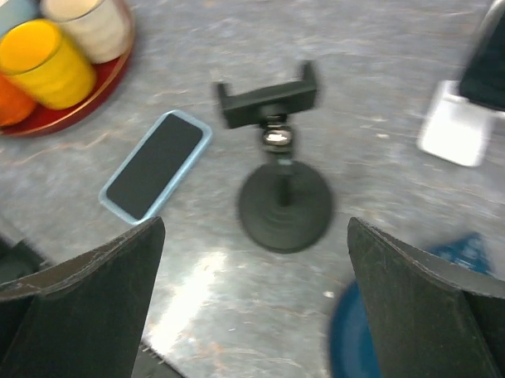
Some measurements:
(1) Moving the yellow cup away from the photo's centre by pulling: which side is the puller on, left or right?
Solution: left
(2) Suppose someone at the camera is told the yellow cup is leftward of the phone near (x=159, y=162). Were they told the truth?
Solution: yes
(3) Is the claim 'the phone is not on the left side of the photo' correct?
Solution: no
(4) For a narrow frame that holds only half the photo, left or right, which half should go in so the part of the blue plate near (x=353, y=357) is included?
Solution: right
